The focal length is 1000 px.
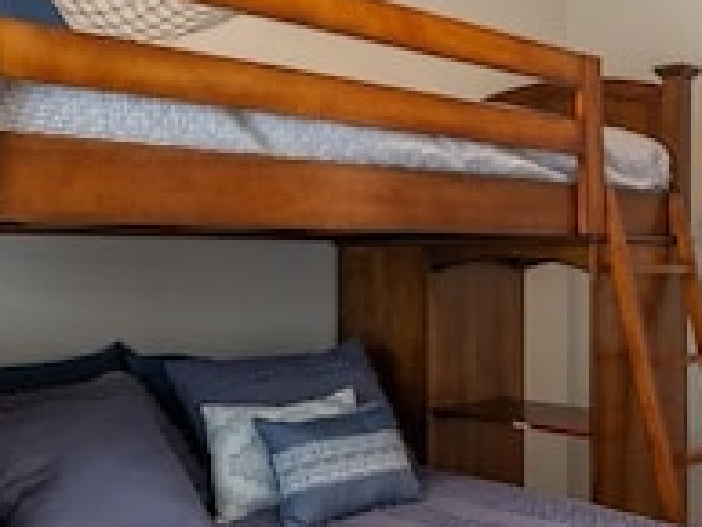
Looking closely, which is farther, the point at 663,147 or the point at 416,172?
the point at 663,147

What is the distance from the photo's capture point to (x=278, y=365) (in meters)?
2.70

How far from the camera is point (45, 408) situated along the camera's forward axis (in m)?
2.22

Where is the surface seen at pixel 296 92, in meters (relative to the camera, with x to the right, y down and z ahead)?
(-0.08, -0.29, 1.73)

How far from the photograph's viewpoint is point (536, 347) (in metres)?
3.92

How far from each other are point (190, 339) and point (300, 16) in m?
1.43

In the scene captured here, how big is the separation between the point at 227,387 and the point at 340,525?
19.3 inches

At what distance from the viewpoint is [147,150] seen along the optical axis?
1575 mm

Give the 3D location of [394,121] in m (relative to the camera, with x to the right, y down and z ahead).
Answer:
(0.09, -0.26, 1.86)

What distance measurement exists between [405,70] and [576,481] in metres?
1.74

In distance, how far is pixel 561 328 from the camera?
401cm

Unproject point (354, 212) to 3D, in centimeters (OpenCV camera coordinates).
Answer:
(2, -9, 182)

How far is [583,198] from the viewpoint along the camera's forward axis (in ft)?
7.64

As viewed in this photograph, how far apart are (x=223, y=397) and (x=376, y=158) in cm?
93

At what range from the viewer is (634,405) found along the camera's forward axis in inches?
101

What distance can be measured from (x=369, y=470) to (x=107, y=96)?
3.97 ft

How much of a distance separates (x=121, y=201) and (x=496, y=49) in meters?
0.90

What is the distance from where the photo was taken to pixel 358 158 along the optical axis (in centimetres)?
183

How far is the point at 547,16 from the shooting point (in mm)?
3979
